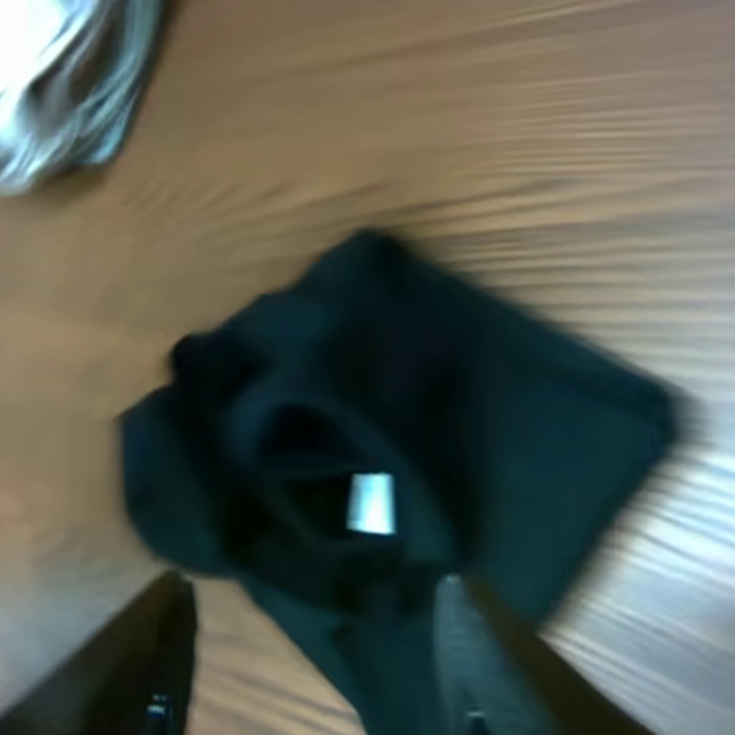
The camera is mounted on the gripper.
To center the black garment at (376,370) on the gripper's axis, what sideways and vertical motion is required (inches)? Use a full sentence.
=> The gripper should go 1.1 in to the right and 2.5 in down.
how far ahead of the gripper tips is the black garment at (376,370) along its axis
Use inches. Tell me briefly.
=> 8.4 in more.
